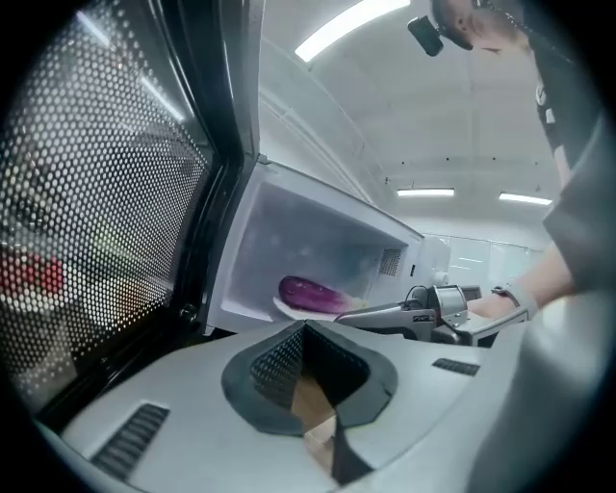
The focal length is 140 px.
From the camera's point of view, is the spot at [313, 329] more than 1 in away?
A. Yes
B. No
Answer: A. Yes
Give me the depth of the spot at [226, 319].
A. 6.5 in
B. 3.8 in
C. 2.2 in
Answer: A. 6.5 in
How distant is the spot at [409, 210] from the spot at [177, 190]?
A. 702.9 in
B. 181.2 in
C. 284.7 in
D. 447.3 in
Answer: B. 181.2 in
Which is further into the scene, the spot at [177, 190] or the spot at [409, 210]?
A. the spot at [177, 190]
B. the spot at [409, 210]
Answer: B. the spot at [409, 210]
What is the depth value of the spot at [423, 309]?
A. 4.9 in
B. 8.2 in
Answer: A. 4.9 in
